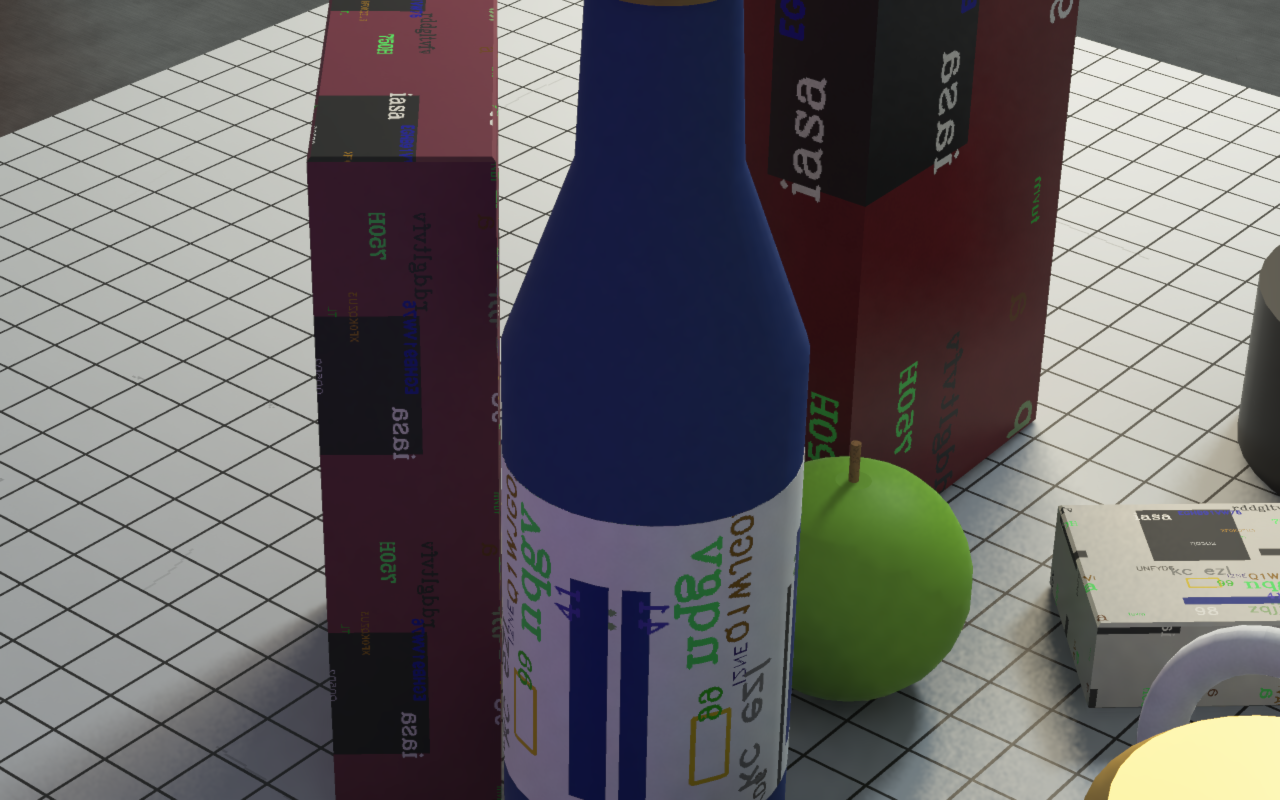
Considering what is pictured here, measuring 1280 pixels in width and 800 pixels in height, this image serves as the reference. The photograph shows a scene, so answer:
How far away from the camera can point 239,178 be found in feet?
3.015

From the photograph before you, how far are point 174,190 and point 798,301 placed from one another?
28.9 centimetres

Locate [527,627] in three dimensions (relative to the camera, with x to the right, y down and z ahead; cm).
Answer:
(-2.2, 4.5, 55.7)

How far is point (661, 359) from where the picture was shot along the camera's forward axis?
0.517 m

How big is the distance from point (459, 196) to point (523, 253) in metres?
0.313

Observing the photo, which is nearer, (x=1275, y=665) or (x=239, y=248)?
(x=1275, y=665)

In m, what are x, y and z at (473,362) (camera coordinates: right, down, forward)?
(-0.035, -0.008, 0.583)

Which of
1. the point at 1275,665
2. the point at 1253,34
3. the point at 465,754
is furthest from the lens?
the point at 1253,34

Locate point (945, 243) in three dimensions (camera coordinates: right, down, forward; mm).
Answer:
(77, -40, 712)

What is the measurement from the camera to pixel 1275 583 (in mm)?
680

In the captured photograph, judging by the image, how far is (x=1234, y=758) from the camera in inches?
18.13

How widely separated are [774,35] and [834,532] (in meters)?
0.120

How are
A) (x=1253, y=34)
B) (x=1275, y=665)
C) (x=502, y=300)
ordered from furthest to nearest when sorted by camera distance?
(x=1253, y=34) > (x=502, y=300) > (x=1275, y=665)

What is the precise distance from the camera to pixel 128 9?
2970 millimetres

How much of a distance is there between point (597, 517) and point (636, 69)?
0.087 meters

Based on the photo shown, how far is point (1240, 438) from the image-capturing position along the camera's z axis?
2.568 ft

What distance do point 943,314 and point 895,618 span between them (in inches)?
4.26

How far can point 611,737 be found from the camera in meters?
0.557

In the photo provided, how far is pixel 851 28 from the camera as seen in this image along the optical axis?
65.3 cm

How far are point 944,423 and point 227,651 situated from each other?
198 mm

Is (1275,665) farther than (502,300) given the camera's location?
No

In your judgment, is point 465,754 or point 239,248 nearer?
point 465,754

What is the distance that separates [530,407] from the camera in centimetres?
53.1
